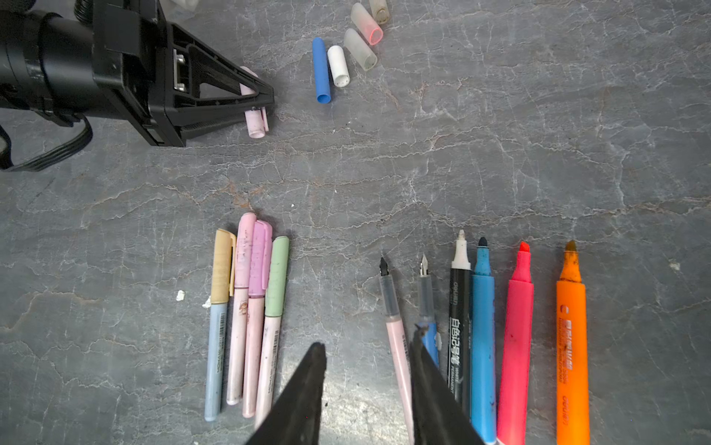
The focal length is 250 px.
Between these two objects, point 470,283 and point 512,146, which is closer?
point 470,283

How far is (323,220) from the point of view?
0.699 feet

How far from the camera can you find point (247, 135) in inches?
9.63

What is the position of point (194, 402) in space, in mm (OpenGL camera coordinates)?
(-135, -141, -203)

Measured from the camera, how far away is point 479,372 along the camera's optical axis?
0.525ft

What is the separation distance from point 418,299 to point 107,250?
0.982ft

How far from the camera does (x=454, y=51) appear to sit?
0.22 m

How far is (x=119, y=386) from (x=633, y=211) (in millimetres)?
425

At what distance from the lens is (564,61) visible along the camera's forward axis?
0.671 ft

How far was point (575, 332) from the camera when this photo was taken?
15.5 cm

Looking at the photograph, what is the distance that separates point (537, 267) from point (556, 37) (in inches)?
7.11

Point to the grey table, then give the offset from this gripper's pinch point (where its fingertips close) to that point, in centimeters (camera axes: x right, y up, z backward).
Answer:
(500, 153), offset (10.9, 9.7, -10.4)

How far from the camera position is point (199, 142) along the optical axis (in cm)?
25.2

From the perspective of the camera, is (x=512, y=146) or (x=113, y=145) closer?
(x=512, y=146)

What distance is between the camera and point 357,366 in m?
0.19

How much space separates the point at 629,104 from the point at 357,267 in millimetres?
237

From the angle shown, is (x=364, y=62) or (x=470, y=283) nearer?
(x=470, y=283)

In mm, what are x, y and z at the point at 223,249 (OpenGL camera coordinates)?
(-117, -26, -212)
